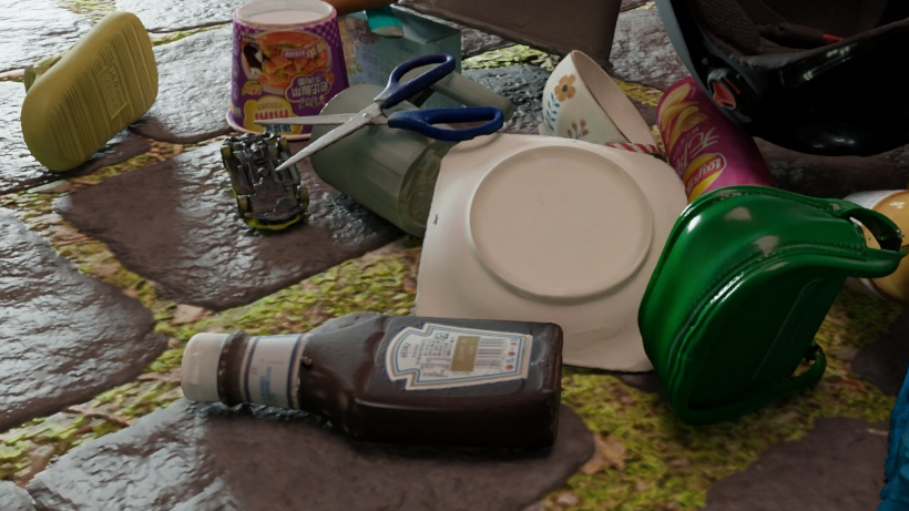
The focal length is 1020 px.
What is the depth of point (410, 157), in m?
0.691
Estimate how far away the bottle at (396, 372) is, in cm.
53.5
